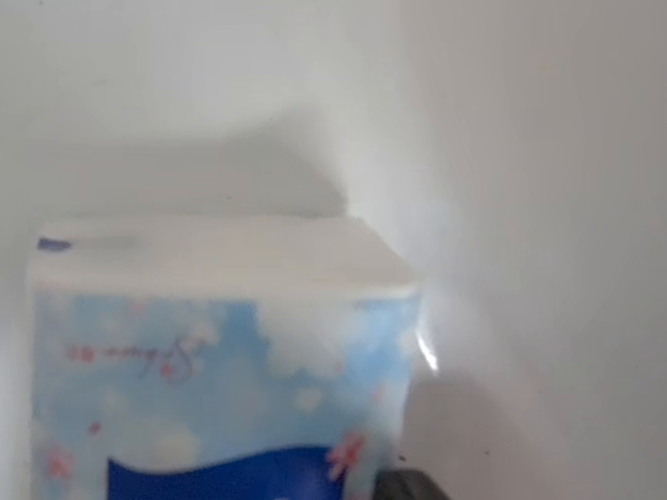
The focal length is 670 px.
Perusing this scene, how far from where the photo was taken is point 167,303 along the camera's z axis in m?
0.086

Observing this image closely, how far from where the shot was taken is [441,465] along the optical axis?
0.137m

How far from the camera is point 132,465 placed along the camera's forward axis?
0.296ft

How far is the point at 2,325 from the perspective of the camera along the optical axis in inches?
4.13

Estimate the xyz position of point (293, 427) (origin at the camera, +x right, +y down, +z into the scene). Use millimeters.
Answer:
(-6, 21, 95)

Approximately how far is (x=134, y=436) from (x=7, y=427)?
0.123 ft

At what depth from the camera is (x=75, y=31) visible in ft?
0.299

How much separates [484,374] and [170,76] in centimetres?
6.9

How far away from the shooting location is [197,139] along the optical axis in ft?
0.340

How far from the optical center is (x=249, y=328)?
89 mm

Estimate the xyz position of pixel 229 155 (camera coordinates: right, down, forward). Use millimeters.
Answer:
(-17, -14, 106)

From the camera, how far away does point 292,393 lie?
0.093m

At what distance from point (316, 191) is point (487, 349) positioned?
0.119 feet

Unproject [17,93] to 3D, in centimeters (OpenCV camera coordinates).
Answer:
(-4.7, -2.2, 9.2)

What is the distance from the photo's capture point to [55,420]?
8.6cm
